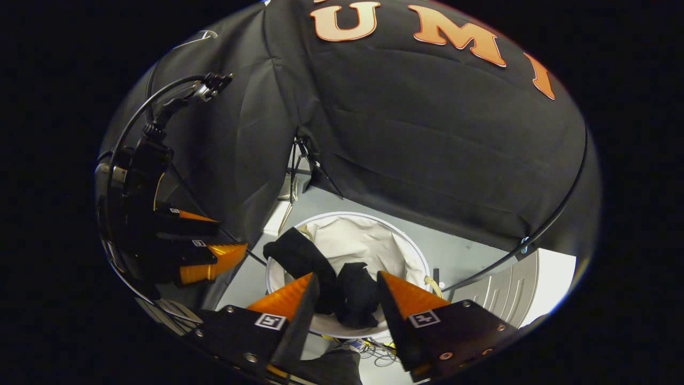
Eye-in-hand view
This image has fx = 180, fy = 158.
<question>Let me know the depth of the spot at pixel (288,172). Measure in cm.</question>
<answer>109.1cm</answer>
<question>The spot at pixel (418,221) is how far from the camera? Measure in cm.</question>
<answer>97.1cm</answer>
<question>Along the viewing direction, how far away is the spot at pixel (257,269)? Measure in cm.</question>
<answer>85.2cm</answer>
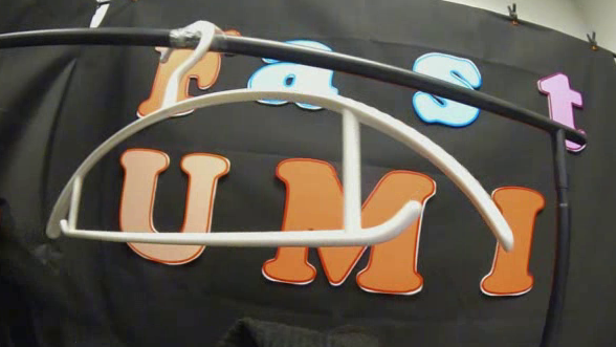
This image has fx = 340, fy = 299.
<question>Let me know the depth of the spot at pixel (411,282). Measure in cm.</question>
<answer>71.8cm</answer>
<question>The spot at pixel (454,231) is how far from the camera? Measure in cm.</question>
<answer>74.1cm</answer>
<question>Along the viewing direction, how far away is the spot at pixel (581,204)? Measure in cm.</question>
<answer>72.8cm</answer>
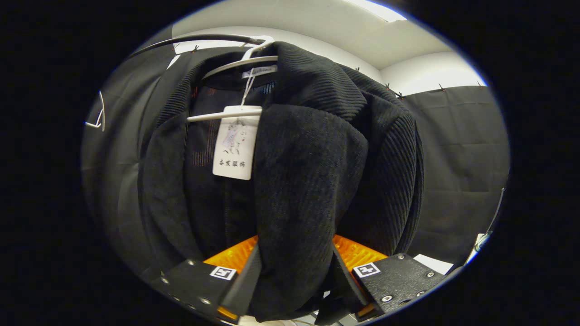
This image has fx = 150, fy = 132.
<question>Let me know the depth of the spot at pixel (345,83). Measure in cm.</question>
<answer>10.3cm</answer>
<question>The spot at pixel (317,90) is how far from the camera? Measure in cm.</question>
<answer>9.7cm</answer>
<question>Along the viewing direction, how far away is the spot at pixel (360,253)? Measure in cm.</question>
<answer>7.6cm</answer>
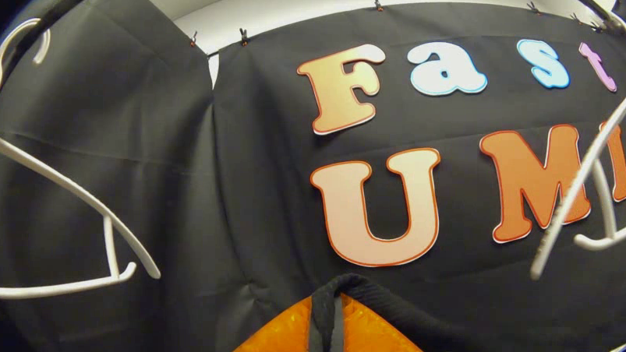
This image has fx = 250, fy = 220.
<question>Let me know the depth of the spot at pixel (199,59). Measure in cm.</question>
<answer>85.2cm</answer>
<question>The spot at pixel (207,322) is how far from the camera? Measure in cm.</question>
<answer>50.3cm</answer>
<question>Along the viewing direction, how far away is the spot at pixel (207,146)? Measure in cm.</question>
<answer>76.0cm</answer>
